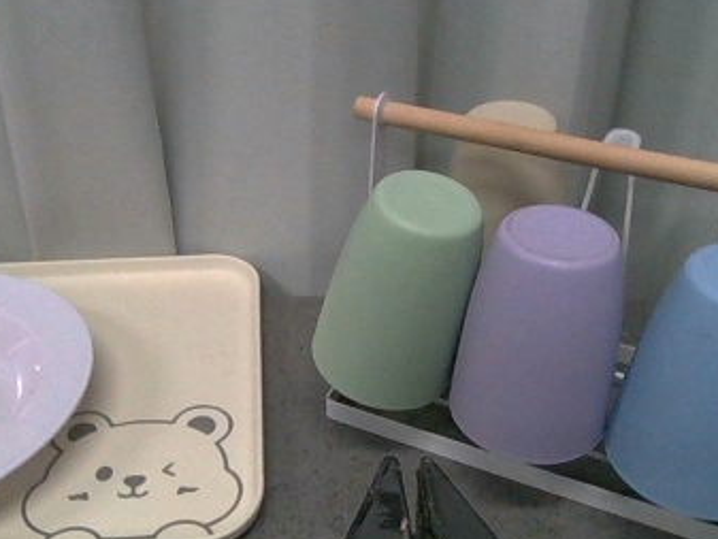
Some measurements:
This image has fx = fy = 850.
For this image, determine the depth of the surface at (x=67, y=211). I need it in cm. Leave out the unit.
59.4
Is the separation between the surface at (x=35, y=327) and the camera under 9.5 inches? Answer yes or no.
No.
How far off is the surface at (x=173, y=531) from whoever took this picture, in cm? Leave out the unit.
42.5
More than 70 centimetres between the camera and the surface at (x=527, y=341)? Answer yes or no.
No.
